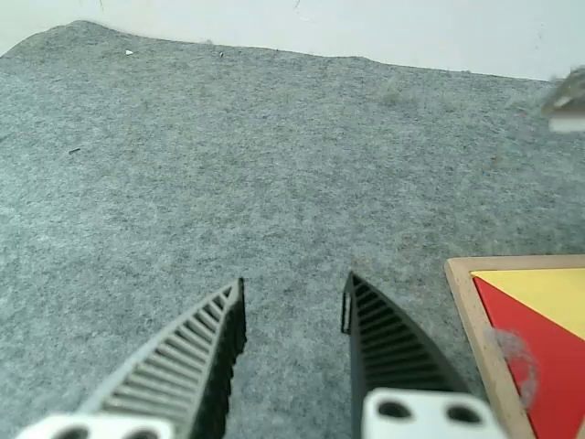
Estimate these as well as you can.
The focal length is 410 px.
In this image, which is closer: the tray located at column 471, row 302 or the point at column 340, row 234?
tray located at column 471, row 302
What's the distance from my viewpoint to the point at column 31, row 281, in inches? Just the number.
9.5
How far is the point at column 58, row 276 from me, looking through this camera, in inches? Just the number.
9.6
